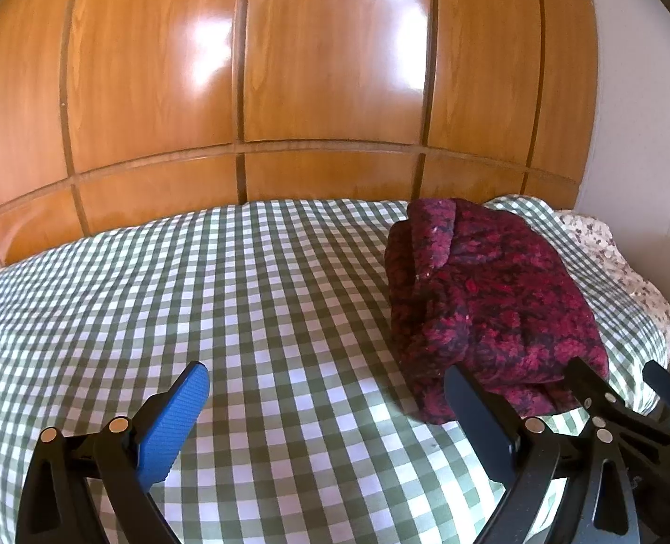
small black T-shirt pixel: not found
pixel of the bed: column 233, row 301
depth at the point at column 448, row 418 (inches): 7.2
